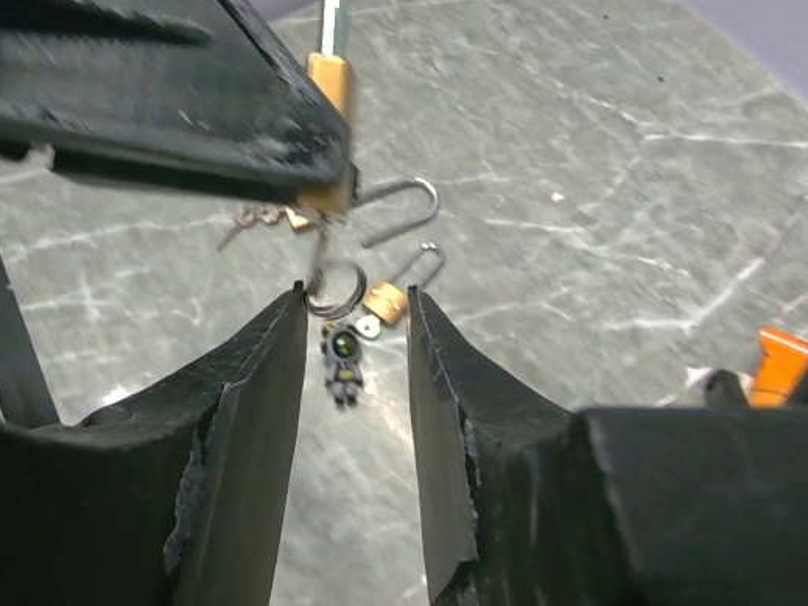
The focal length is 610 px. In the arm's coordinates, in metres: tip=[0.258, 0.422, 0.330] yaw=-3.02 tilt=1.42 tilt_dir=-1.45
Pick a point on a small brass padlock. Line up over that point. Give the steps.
Small brass padlock: pixel (386, 301)
Going straight down, the gripper lands at: (384, 496)
Offset right in the picture ≈ 0.003 m
Offset up in the picture ≈ 0.138 m
Picture right, in the arm's axes = (cos(yaw), sin(yaw)) = (cos(-3.02), sin(-3.02)) = (-0.993, -0.121)
Picture up, in the arm's axes = (-sin(yaw), cos(yaw)) = (0.121, -0.993)
Move = offset right × picture right + offset up × picture up = 0.003 × (-0.993, -0.121) + 0.138 × (0.121, -0.993) = (0.014, -0.137) m
Goal = tip + move = (0.258, 0.422) + (0.014, -0.137) = (0.272, 0.285) m
Length of the move = √(0.014² + (-0.137)²) = 0.138 m
Lined up already (within 0.02 m)? 0.138 ≥ 0.02, so no
